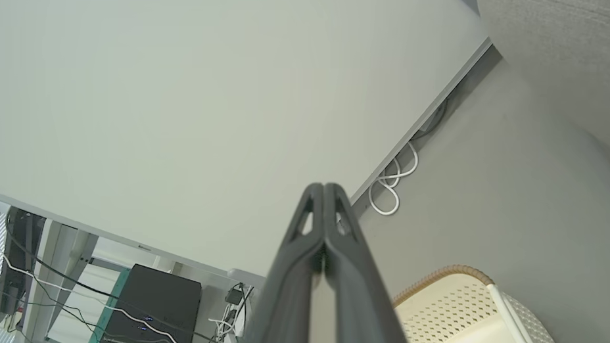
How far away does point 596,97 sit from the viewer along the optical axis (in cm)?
23.7

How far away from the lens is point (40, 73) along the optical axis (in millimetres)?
651

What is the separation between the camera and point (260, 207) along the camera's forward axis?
34.75 inches

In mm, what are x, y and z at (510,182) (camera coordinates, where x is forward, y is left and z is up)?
(574, -383, -21)

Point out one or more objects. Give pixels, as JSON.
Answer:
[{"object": "white cable", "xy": [391, 188]}]

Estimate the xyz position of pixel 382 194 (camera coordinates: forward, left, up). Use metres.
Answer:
(0.905, -0.218, -0.066)

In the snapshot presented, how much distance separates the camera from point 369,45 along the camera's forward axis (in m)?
0.669

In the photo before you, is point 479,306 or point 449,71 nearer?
point 479,306

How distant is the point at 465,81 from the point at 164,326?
6.361ft

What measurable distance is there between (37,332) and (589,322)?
71.08 inches

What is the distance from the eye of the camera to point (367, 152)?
2.663 ft

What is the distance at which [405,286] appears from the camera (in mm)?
689

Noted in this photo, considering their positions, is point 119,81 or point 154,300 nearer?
point 119,81

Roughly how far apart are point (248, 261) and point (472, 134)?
72.1 centimetres

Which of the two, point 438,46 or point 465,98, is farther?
point 465,98

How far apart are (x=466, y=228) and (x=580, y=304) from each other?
0.234 meters

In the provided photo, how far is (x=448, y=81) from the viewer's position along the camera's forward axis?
0.725 m

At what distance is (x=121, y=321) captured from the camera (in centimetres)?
170.0
